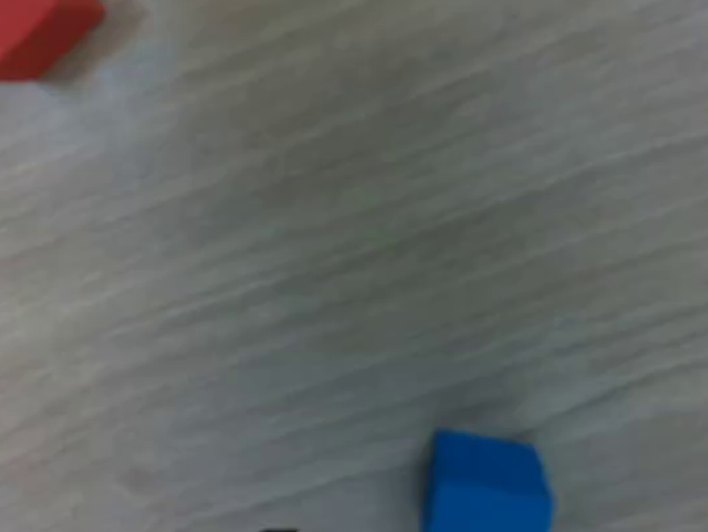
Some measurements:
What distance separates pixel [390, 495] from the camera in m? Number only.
0.207
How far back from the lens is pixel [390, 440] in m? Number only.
0.204
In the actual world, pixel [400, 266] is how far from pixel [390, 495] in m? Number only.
0.061
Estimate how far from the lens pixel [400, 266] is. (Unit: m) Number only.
0.193
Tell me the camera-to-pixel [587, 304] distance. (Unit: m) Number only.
0.191
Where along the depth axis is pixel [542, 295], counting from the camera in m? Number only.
0.192
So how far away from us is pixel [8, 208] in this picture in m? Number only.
0.196
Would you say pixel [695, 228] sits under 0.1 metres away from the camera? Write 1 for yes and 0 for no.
0
